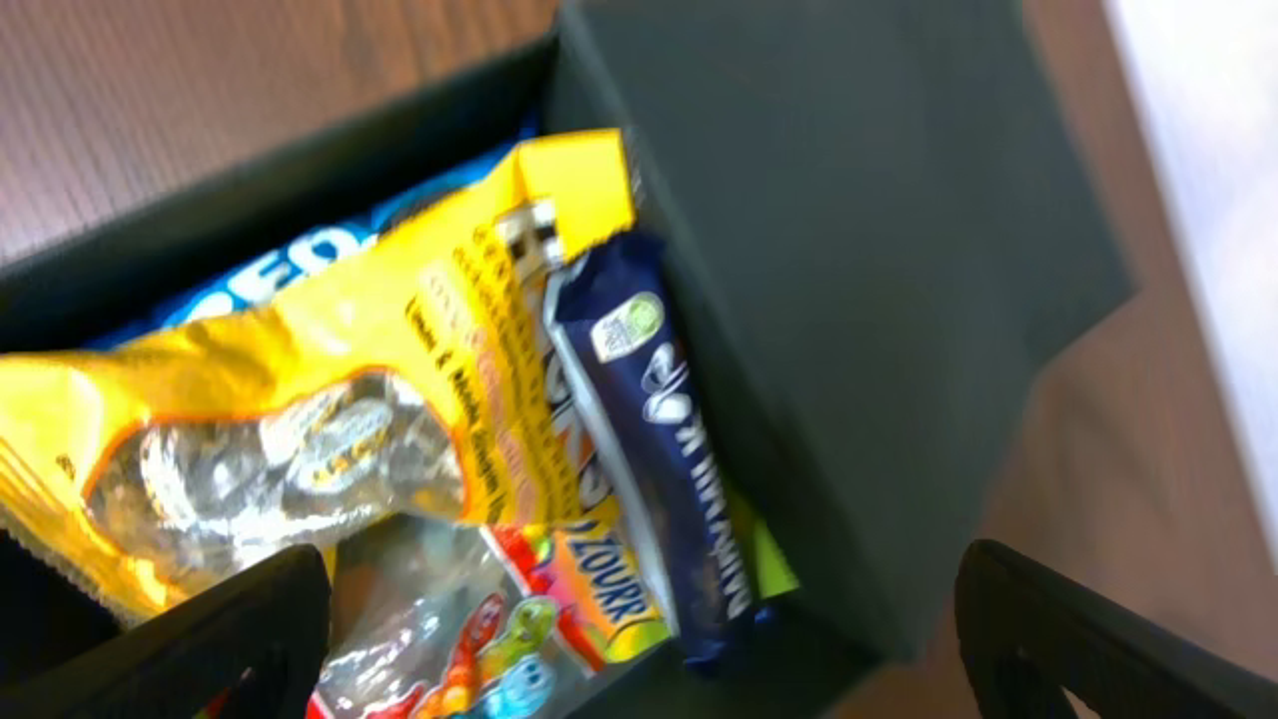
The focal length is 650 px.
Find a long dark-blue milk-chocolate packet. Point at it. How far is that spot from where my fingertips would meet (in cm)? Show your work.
Where the fingertips would meet: at (631, 594), depth ≈ 9.5 cm
Long dark-blue milk-chocolate packet: at (620, 348), depth ≈ 16.1 cm
Ahead = object depth - fingertip depth = 16.1 - 9.5 = 6.6 cm
Right of the fingertips ≈ -0.3 cm
Down from the fingertips ≈ -3.7 cm
Distance = √(ahead² + right² + down²) = √(6.6² + (-0.3)² + (-3.7)²) = 7.6 cm
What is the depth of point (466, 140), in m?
0.180
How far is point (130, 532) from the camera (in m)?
0.135
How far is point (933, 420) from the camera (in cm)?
22.3
